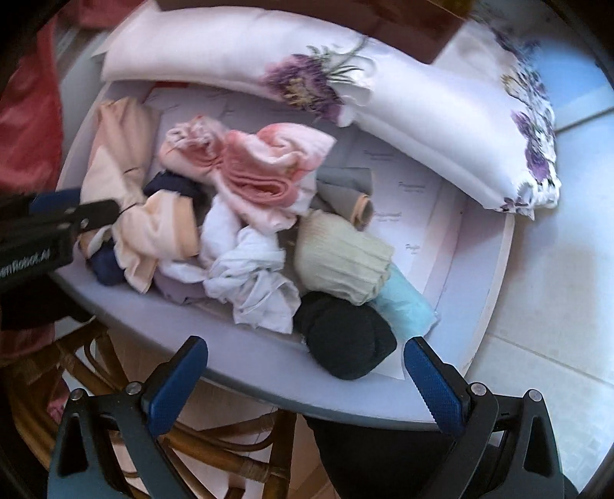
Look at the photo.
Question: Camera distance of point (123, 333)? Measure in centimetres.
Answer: 14.2 centimetres

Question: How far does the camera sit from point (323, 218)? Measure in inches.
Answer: 8.2 inches

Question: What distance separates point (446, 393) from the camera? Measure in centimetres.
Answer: 6.5 centimetres

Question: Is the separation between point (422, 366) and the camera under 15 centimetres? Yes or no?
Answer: Yes

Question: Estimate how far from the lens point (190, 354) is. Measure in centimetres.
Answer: 8.9 centimetres

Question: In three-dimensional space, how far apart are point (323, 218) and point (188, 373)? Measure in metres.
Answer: 0.167 metres

